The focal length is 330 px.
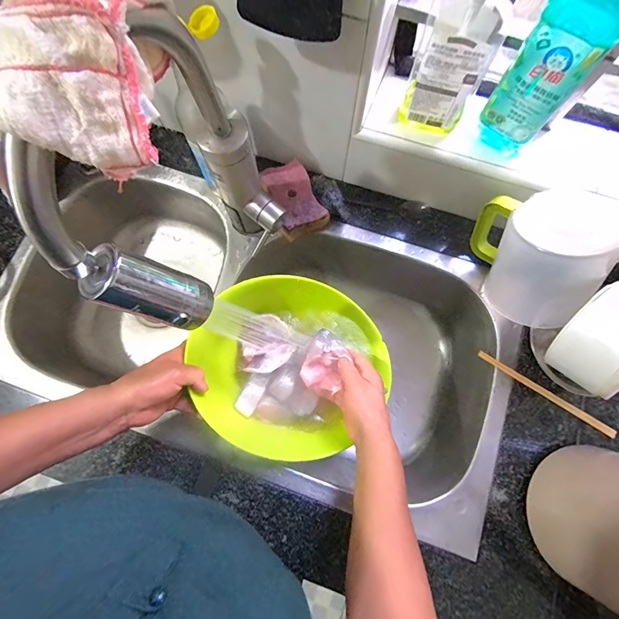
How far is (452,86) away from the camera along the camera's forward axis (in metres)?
0.382

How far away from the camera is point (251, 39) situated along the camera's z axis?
1.232ft

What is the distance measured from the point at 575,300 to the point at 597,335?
63mm

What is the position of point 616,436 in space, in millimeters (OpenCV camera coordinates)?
(427, 177, 462)

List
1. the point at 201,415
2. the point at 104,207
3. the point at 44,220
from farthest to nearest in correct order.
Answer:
1. the point at 104,207
2. the point at 201,415
3. the point at 44,220

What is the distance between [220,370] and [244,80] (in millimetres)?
393

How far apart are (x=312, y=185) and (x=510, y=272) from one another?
0.313 metres

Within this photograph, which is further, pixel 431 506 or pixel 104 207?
pixel 104 207

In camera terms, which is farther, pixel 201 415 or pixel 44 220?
pixel 201 415

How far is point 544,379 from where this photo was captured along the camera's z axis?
477mm

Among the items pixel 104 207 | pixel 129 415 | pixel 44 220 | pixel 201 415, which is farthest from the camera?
pixel 104 207

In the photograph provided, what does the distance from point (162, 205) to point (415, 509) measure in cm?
67.3

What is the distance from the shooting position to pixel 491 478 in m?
0.449

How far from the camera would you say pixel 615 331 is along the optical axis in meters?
0.361

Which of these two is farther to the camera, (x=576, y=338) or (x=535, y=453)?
(x=535, y=453)

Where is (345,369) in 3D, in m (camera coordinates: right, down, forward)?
(0.049, 0.081, 0.448)

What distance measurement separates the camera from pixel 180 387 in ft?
1.248

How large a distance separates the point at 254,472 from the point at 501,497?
334mm

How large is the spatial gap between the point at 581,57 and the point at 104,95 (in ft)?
1.358

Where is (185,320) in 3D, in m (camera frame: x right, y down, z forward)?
(-0.112, 0.010, 0.300)

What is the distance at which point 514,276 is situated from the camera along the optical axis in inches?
18.01

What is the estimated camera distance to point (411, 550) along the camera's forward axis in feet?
1.019

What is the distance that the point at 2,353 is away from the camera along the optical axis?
1.689 ft
